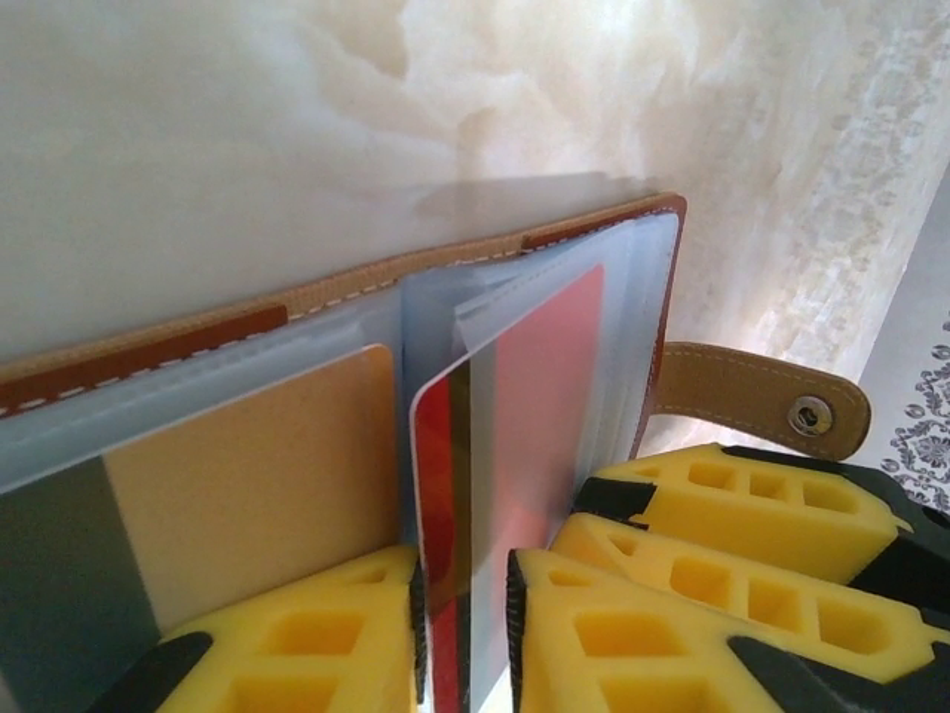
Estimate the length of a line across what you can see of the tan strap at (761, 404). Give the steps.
Actual size ≈ 2.0 cm
Edges: (754, 434), (774, 359)
Size in pixels = sqrt((774 - 754)^2 + (434 - 359)^2) = 78 px
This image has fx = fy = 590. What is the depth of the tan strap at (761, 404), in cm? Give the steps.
Depth = focal length * actual size / size in pixels = 590 * 2.0 / 78 = 15.1 cm
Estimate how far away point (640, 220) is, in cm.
11.7
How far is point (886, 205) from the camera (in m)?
0.320
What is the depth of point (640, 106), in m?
0.113
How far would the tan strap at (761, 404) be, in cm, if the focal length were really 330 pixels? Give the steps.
Depth = focal length * actual size / size in pixels = 330 * 2.0 / 78 = 8.5 cm
